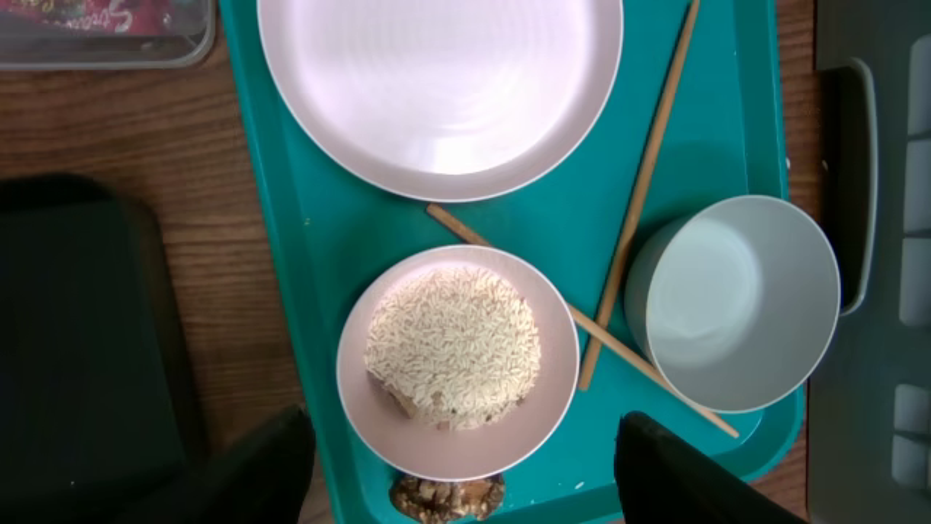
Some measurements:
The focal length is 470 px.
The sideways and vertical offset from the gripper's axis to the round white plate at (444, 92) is 1.2 centimetres to the left and 4.2 centimetres up.
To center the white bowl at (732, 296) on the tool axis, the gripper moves 16.9 centimetres to the right and 7.8 centimetres down.
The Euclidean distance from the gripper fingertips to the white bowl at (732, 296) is 26.5 centimetres.
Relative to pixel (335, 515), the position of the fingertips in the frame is higher.
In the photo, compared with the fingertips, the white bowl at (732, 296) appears higher.
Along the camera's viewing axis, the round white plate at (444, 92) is 25.7 centimetres out.
